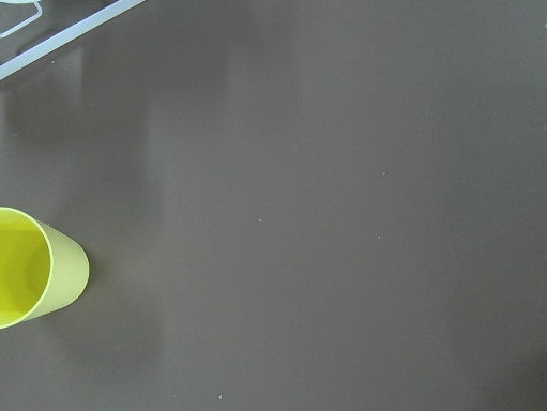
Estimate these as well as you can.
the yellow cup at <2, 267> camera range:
35.0 cm
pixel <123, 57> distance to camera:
40.8 cm
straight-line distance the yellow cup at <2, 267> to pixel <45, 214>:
5.5 cm
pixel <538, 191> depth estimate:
37.5 cm
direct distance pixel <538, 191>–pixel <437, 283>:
10.2 cm
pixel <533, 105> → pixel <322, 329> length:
23.3 cm
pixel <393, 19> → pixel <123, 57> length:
22.0 cm
